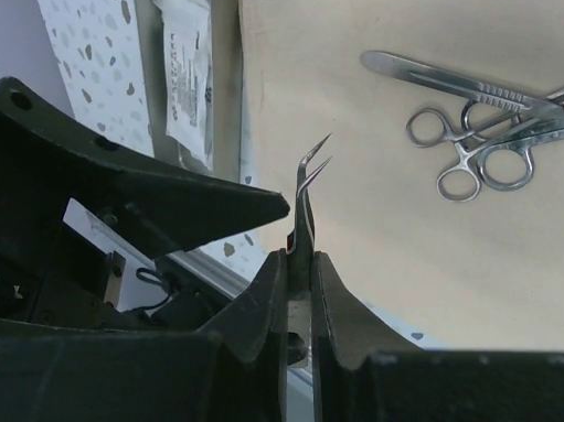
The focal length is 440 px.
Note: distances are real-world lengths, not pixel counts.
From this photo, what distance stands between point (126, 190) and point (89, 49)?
1.186ft

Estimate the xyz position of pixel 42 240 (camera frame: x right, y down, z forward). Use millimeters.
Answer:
(-90, 11, 167)

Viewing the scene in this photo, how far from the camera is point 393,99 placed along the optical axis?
24.7cm

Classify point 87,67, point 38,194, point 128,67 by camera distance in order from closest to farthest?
1. point 38,194
2. point 128,67
3. point 87,67

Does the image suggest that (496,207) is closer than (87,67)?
Yes

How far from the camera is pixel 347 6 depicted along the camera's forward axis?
0.783 feet

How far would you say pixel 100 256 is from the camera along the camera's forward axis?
21.1 cm

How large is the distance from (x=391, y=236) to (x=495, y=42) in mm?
141

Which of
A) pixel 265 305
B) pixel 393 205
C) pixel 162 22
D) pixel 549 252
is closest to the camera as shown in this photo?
pixel 265 305

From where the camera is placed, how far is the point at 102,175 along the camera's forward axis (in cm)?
17.3

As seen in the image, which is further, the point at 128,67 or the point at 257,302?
the point at 128,67

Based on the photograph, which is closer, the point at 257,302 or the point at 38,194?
the point at 257,302

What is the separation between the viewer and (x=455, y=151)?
0.236 m

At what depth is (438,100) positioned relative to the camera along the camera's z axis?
9.02 inches

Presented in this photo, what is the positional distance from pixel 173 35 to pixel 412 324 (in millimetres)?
288

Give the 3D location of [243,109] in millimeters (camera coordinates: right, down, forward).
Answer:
(-30, -80, 345)

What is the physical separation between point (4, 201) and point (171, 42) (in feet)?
0.747

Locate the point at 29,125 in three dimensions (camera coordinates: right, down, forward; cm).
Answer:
(-9.0, -3.1, 15.8)

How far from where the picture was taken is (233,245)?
1.500 feet

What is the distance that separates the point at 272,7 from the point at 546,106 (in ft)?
0.564

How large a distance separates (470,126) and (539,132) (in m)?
0.034

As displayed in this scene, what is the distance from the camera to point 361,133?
0.896 feet

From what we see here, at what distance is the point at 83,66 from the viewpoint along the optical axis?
0.498m
